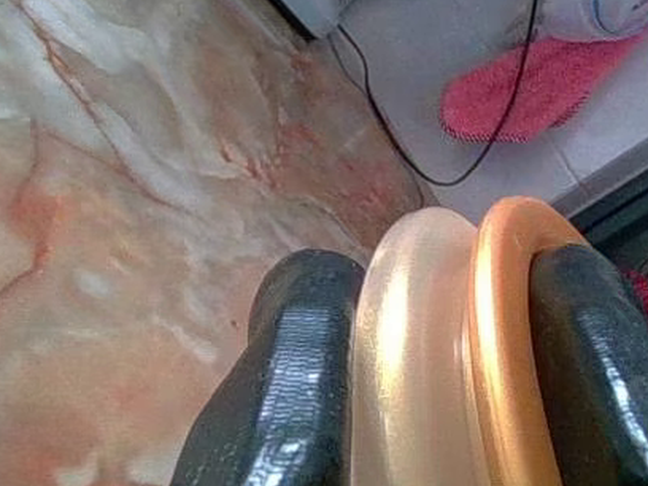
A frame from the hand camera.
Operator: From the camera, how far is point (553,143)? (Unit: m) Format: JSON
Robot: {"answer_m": 0.787}
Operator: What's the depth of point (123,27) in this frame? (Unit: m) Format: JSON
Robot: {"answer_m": 0.372}
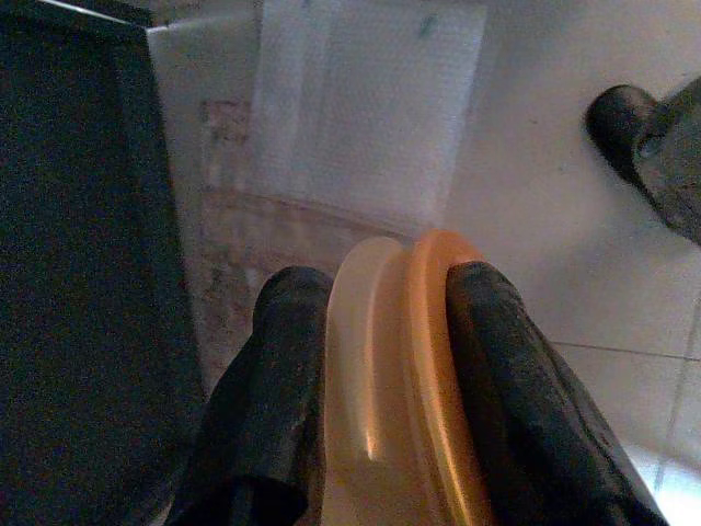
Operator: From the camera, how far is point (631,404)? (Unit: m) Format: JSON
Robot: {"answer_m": 0.576}
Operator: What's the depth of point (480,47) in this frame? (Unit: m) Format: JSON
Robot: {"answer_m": 0.525}
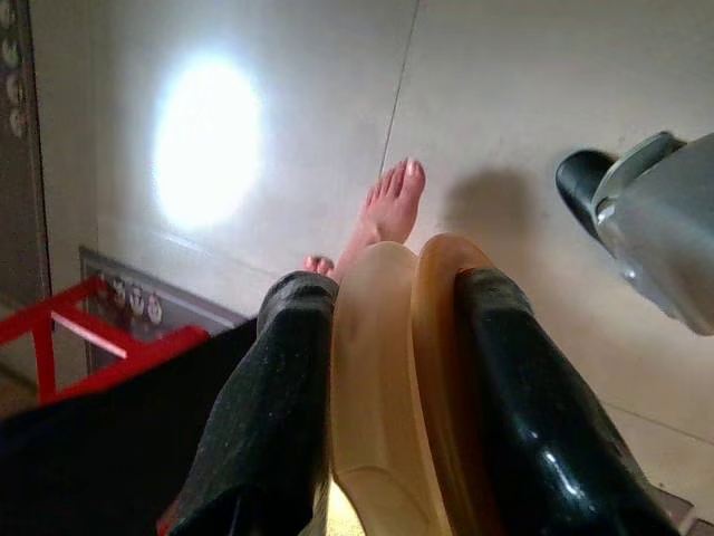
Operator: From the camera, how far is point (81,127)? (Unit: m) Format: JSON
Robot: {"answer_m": 0.902}
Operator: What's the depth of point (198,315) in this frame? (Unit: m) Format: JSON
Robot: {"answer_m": 0.888}
